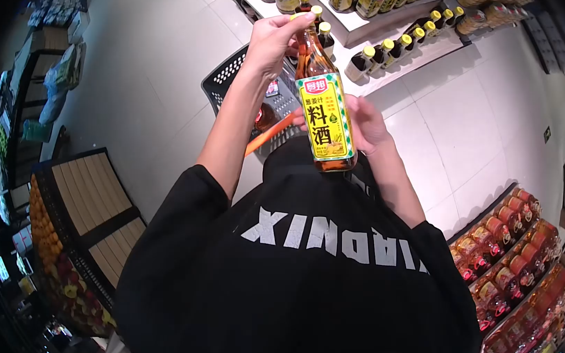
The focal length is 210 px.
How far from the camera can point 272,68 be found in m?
0.279

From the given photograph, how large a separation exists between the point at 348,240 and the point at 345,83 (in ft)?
2.143

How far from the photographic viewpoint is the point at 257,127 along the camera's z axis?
1138 millimetres

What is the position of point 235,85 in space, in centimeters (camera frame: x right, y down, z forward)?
(-6.6, -13.1, 28.0)

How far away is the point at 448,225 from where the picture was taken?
1.324 meters

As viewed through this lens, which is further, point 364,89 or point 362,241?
point 364,89

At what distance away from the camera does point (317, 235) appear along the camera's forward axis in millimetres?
213

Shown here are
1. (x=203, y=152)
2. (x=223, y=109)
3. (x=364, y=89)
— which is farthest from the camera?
(x=364, y=89)

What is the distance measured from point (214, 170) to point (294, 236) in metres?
0.182

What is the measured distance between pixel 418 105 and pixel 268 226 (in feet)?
4.962

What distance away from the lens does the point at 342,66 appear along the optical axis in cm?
71.5

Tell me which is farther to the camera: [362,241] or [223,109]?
[223,109]

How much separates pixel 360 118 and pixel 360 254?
20.8 cm

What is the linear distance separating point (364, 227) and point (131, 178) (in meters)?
1.947

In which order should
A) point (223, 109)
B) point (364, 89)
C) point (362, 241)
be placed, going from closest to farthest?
point (362, 241)
point (223, 109)
point (364, 89)

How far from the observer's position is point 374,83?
694mm

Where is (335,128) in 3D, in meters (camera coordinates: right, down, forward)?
(0.071, -0.065, 0.278)

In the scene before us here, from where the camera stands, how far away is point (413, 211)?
340 mm

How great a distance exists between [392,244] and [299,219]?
0.414 feet

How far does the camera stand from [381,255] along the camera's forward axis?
0.699 feet

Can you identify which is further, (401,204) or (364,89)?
(364,89)

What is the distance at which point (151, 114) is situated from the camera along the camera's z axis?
1.482 metres

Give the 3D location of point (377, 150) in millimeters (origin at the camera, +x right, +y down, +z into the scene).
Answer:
(163, -47, 342)
